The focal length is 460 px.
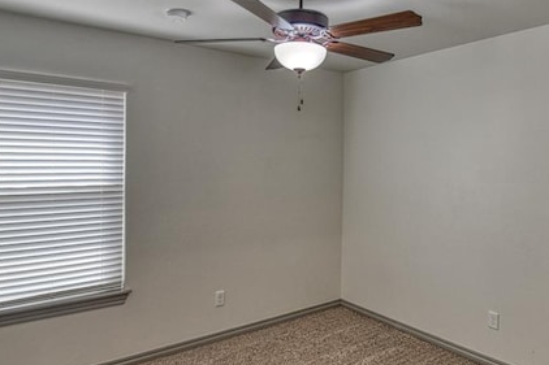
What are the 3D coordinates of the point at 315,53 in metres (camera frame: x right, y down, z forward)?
(0.20, -0.64, 2.21)

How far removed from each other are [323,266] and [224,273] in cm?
109

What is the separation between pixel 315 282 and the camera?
14.9ft

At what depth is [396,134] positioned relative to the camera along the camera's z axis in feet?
13.2

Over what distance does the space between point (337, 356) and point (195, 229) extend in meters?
1.48

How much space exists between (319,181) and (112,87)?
2.08m

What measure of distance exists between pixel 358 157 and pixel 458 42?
150 centimetres

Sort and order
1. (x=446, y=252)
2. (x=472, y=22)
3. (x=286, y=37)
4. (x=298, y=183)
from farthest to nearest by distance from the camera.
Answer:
(x=298, y=183) → (x=446, y=252) → (x=472, y=22) → (x=286, y=37)

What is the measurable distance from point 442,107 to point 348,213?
59.1 inches

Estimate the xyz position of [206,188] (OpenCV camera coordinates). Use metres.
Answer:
(-0.55, 0.05, 3.81)

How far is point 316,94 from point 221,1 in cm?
195

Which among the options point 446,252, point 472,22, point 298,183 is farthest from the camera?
point 298,183

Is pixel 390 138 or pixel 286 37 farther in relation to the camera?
pixel 390 138

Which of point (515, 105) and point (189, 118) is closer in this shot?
point (515, 105)

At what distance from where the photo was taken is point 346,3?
8.30 feet

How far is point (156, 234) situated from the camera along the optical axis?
3583mm

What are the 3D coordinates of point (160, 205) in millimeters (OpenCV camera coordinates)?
(-863, 172, 3587)

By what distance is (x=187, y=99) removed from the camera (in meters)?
3.66

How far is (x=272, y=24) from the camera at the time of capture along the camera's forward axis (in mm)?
2029

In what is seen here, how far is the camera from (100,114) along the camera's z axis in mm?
3280

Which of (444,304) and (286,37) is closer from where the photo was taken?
(286,37)

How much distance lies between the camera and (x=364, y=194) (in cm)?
438

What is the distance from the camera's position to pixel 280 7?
2652 mm
